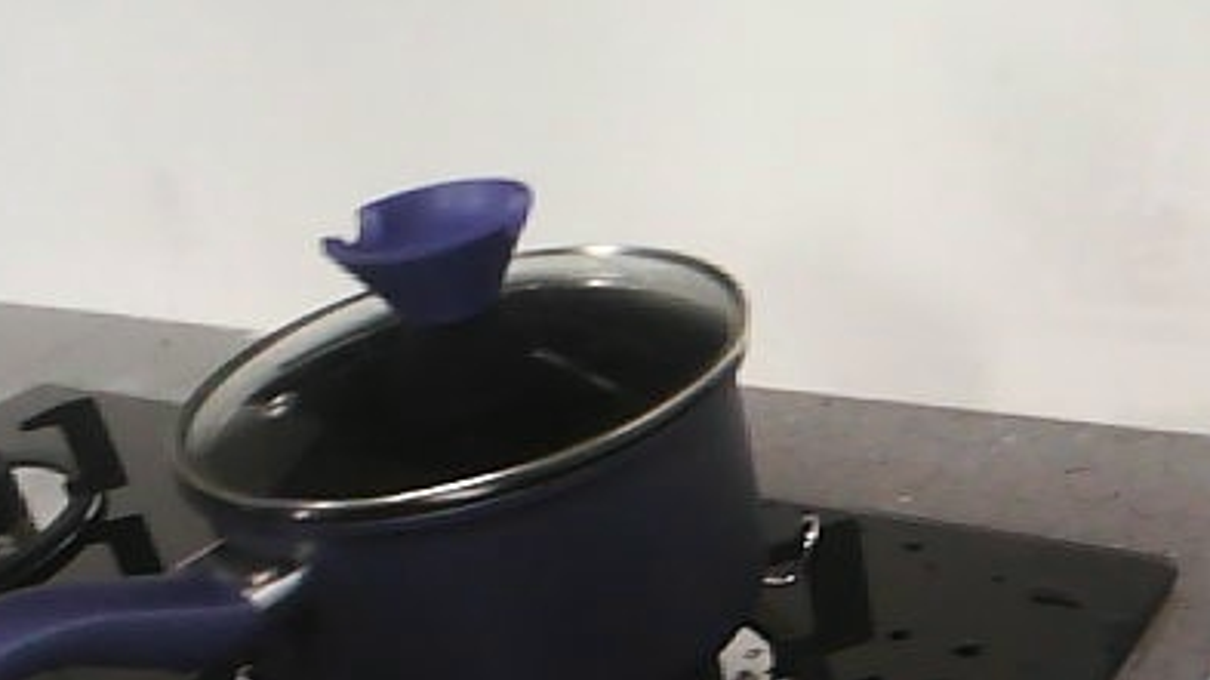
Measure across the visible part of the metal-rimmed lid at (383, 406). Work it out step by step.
True span: about 16.3 cm
Edges: (178, 460), (747, 313)
Span in pixels = sqrt((747 - 178)^2 + (460 - 313)^2) = 588 px
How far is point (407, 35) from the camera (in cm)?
76.2
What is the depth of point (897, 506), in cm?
61.9
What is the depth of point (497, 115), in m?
0.754
